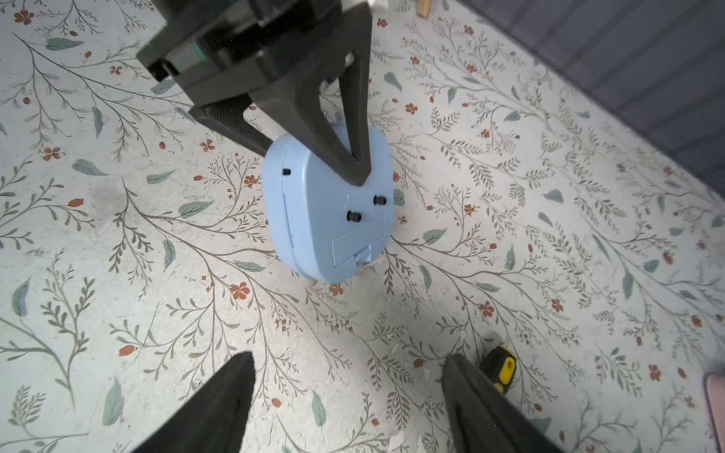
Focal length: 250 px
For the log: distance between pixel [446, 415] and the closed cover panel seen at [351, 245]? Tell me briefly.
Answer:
Close to 196 millimeters.
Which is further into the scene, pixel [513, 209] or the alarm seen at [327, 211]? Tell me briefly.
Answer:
Pixel [513, 209] is farther.
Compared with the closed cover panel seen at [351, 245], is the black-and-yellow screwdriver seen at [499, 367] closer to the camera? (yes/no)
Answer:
no
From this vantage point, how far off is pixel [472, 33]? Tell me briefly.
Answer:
Approximately 412 millimeters.
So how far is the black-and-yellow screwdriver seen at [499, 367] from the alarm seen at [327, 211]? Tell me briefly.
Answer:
That's roughly 225 millimeters.
